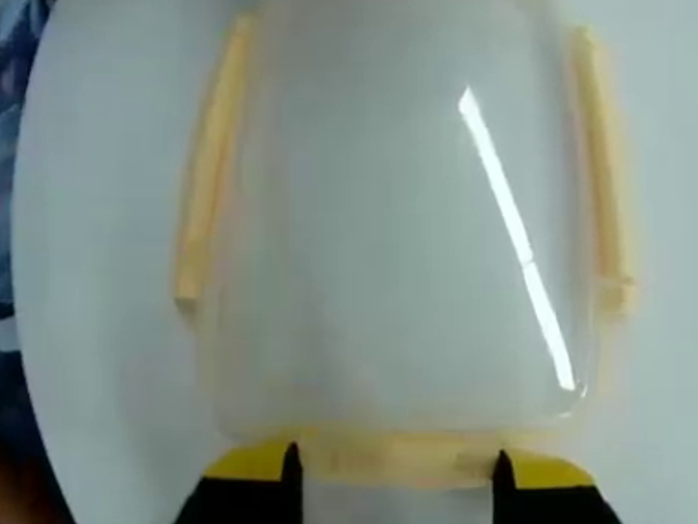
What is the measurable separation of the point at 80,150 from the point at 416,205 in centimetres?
17.4

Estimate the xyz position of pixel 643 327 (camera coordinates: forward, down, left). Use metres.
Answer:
(0.115, 0.024, -0.110)

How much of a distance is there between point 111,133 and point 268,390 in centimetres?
14.4

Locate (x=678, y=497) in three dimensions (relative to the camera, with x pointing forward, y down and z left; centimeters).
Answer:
(9.9, 10.3, -14.0)

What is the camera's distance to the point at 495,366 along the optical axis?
0.397ft

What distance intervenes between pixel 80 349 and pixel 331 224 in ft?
0.429

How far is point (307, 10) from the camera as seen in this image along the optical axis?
154 millimetres

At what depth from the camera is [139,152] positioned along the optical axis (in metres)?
0.155

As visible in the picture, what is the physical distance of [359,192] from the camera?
0.136 meters

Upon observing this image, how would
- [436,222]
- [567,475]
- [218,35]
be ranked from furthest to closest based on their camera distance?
[218,35] → [436,222] → [567,475]

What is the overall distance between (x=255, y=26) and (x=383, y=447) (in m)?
0.182

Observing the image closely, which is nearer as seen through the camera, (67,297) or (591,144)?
(591,144)

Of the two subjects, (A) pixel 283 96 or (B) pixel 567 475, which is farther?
(A) pixel 283 96

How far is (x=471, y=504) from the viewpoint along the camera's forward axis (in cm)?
11.4

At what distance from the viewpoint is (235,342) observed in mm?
134

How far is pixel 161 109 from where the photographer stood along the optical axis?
0.513 feet

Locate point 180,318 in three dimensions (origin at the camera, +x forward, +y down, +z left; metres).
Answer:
(0.139, 0.021, 0.066)

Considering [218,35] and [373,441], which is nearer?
[373,441]

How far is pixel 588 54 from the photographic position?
12.6cm

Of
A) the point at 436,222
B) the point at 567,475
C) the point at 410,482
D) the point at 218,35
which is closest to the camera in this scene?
the point at 567,475

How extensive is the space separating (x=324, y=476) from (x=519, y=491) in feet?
0.229

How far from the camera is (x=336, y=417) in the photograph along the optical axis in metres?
0.125

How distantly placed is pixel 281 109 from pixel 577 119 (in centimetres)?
11.9
